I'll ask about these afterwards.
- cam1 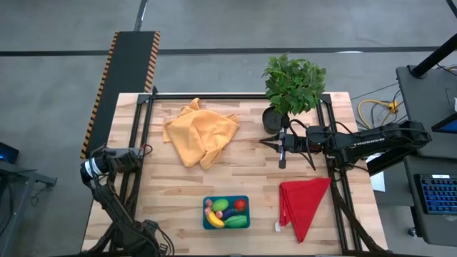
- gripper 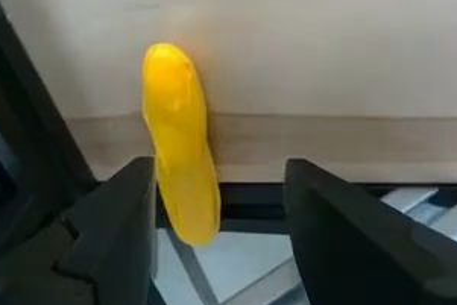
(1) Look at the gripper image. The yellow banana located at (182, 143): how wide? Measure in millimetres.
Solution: 14
